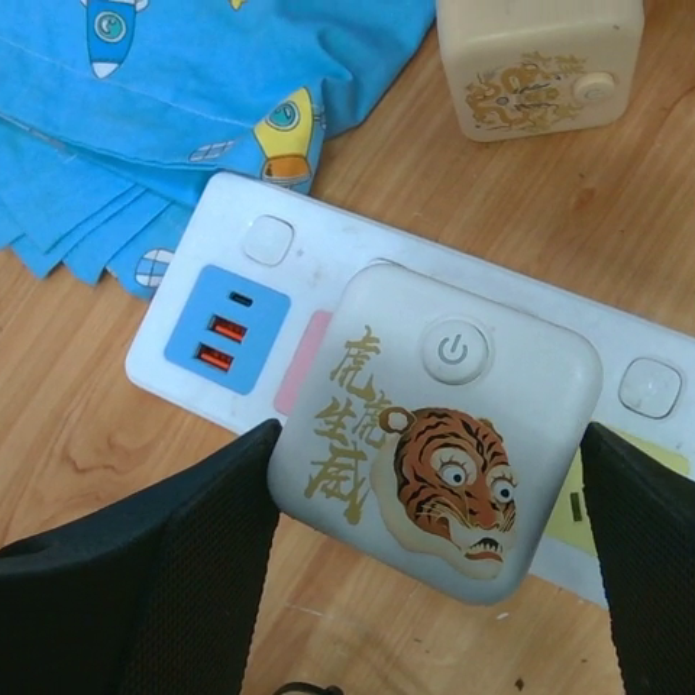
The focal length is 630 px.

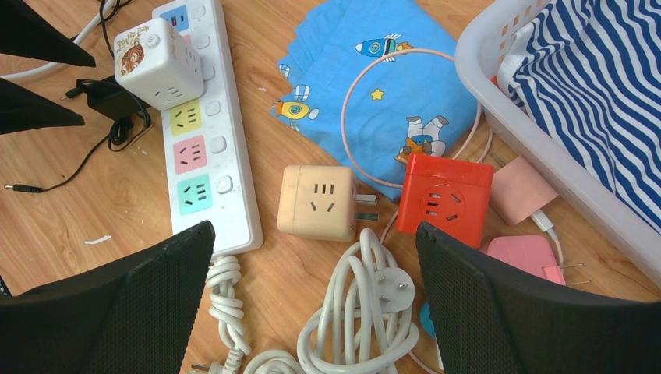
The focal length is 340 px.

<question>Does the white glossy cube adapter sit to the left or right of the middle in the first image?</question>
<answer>right</answer>
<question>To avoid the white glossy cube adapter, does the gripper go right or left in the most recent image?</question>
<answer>right</answer>
